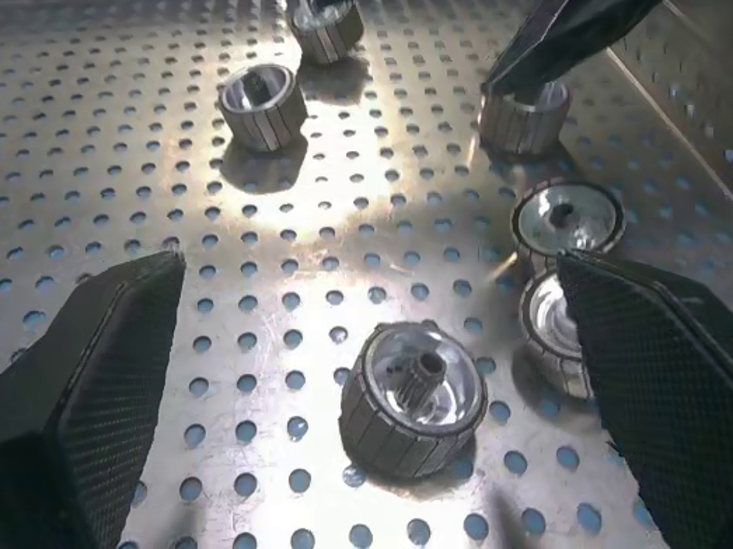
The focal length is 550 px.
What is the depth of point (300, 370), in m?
0.173
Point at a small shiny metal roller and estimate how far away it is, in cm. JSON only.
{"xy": [327, 34], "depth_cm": 28.0}
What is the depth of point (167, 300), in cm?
9.0
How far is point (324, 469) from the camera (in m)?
0.153
